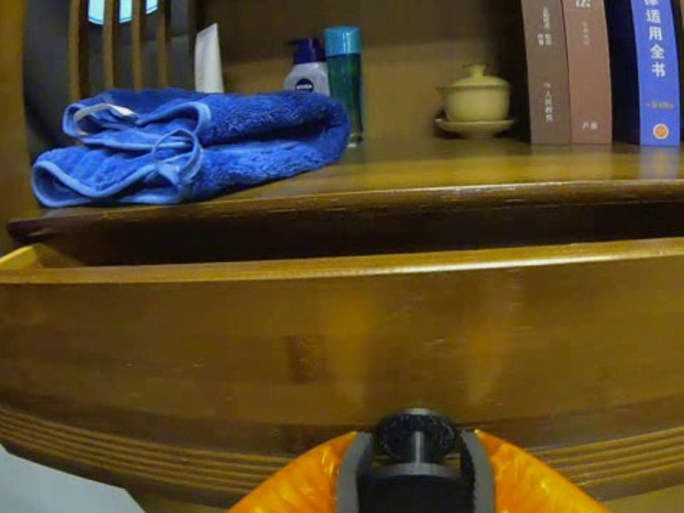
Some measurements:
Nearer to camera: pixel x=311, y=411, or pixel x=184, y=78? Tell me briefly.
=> Pretty sure it's pixel x=311, y=411.
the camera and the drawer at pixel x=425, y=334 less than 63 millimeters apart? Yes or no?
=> no
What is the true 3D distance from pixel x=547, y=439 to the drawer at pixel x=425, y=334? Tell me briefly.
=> They're about 65 millimeters apart.
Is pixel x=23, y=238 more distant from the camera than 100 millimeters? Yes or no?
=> yes
